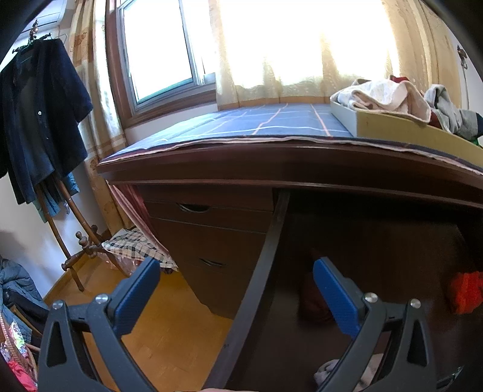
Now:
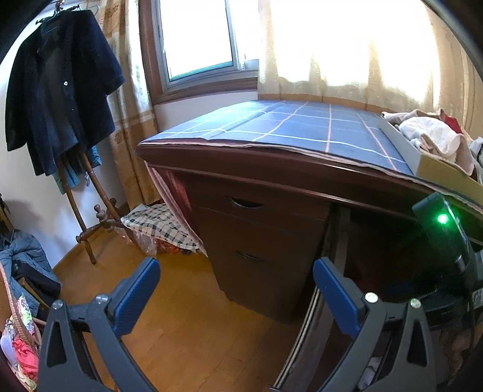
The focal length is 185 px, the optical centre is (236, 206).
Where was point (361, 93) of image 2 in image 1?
[318, 86]
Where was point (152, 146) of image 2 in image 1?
[108, 163]
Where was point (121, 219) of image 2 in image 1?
[102, 243]
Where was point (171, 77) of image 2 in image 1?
[138, 100]
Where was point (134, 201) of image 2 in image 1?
[114, 226]
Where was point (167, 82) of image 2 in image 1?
[135, 105]
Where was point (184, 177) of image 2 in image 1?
[139, 190]
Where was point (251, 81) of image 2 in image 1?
[210, 94]
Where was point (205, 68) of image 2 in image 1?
[168, 87]
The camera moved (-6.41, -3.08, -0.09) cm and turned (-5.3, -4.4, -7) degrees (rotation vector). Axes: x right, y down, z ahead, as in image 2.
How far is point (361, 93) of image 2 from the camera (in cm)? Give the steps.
Match in image 1: (318, 86)
Lens distortion: too large to triangulate
Depth ≈ 47.1 cm
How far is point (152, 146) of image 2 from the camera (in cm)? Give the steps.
Match in image 1: (108, 163)
Lens distortion: too large to triangulate
Depth ≈ 31.2 cm
